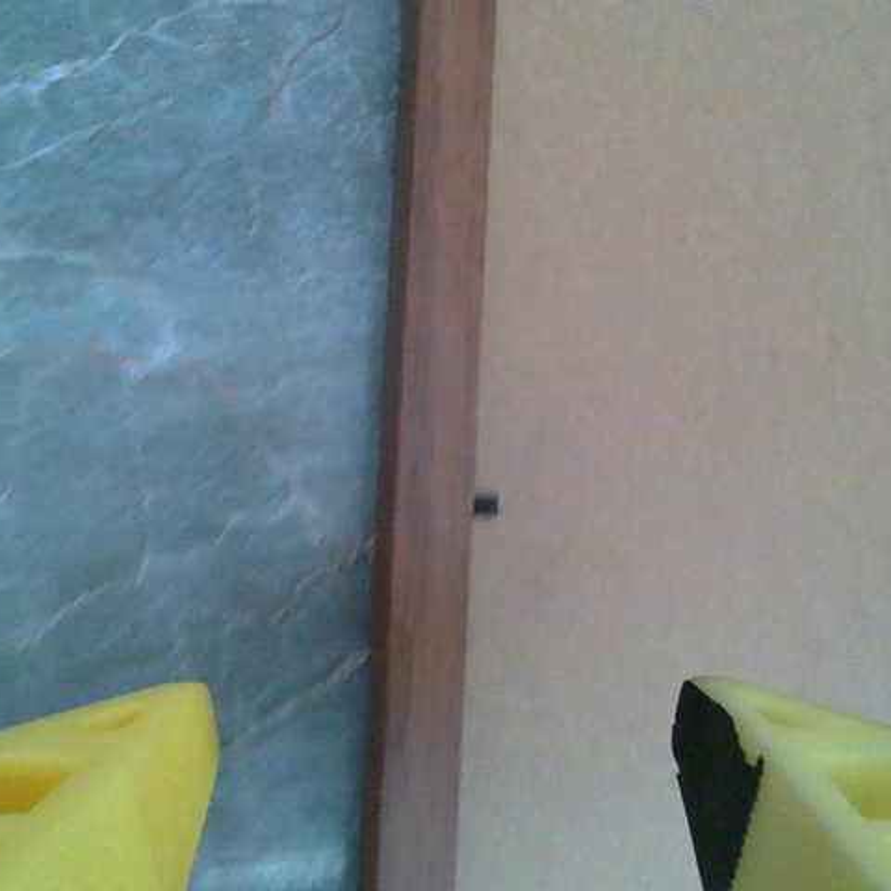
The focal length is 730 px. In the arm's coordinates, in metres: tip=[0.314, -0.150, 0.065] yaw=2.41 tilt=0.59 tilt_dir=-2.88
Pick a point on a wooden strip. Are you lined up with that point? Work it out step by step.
Wooden strip: pixel (439, 205)
Going straight down, the gripper lands at: (366, 641)
Error right in the image ≈ 0.014 m
Error up in the image ≈ 0.082 m
Image right, in the arm's axes = (cos(yaw), sin(yaw)) = (cos(2.41), sin(2.41)) = (-0.744, 0.668)
Image up, in the arm's axes = (-sin(yaw), cos(yaw)) = (-0.668, -0.744)
Move = error right × image right + error up × image up = 0.014 × (-0.744, 0.668) + 0.082 × (-0.668, -0.744) = (-0.065, -0.052) m
Goal = tip + move = (0.314, -0.150) + (-0.065, -0.052) = (0.249, -0.202) m
Distance to move = √((-0.065)² + (-0.052)²) = 0.083 m
Lined up (within 0.02 m)? 0.083 ≥ 0.02, so no
